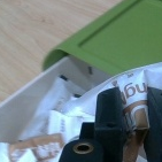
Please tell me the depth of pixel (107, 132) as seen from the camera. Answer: ~0.073 metres
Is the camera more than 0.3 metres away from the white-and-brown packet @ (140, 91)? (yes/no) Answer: no
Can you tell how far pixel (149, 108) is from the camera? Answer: ~0.091 metres
